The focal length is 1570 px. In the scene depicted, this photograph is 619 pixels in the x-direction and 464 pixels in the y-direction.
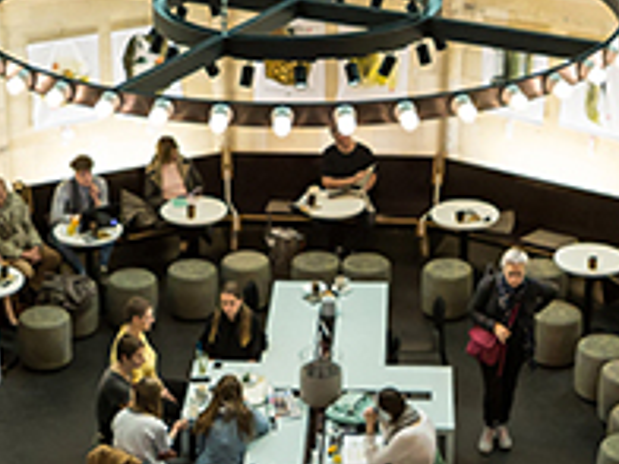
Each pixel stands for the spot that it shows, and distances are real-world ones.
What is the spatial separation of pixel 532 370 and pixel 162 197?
396cm

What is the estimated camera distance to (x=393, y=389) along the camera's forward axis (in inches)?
414

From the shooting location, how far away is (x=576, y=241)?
1503 centimetres

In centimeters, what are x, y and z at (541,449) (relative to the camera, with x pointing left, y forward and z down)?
(-176, 1199, 166)

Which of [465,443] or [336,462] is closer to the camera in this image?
[336,462]

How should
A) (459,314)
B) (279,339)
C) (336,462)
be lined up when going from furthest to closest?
1. (459,314)
2. (279,339)
3. (336,462)

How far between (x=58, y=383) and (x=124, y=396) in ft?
8.31

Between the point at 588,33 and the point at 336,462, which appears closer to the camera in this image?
the point at 336,462

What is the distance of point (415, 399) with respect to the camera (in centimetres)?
1121

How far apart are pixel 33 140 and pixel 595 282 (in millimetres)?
5565

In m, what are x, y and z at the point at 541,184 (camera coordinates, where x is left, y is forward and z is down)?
(-2.21, 15.22, -0.45)

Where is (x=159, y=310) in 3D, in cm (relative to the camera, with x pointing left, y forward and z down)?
(140, 1454, 74)

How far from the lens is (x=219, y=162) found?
16272 millimetres

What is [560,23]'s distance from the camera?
593 inches

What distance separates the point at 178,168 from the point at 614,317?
14.1 ft

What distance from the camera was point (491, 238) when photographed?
15.3m

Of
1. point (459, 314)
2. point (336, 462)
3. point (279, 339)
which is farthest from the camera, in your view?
point (459, 314)

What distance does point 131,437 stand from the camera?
10020 mm

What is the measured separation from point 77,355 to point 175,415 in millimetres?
2740

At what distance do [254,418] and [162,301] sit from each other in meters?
4.47

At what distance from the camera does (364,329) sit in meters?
12.2

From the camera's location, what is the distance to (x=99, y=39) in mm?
15551
